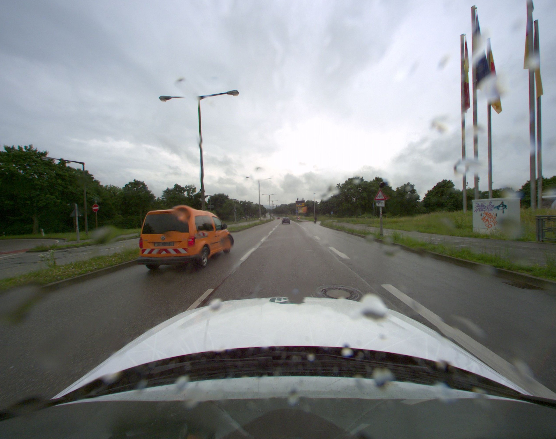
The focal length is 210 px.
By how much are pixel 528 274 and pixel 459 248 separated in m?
2.62

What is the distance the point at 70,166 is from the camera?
39082mm

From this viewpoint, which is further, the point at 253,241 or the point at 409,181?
the point at 409,181

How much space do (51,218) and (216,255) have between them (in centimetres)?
5985

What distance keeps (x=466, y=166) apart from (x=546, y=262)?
2355 centimetres

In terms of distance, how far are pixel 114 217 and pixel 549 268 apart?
2685 inches

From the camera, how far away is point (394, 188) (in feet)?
210

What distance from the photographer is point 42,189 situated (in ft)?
125

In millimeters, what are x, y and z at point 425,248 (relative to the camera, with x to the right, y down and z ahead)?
(5934, 1159, 8437)

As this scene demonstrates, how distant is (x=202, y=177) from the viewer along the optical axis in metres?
15.1

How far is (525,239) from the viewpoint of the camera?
28.3ft

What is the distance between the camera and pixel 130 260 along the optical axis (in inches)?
197

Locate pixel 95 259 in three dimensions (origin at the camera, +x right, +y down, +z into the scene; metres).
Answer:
(-5.76, 1.26, 6.93)

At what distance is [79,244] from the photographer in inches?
597

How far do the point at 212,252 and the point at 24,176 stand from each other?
4277 cm

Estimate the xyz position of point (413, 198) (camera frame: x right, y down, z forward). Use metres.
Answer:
(42.16, -6.50, 64.95)

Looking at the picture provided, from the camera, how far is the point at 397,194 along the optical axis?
69305 millimetres

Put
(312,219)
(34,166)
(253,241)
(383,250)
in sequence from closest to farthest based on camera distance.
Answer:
(383,250) → (253,241) → (34,166) → (312,219)

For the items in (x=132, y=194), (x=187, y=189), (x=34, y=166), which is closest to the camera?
(x=34, y=166)

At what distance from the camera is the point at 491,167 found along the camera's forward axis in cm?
2282

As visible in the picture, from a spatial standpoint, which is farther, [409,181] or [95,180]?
[409,181]

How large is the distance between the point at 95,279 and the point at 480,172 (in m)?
27.7

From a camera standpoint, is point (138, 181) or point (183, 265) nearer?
point (183, 265)
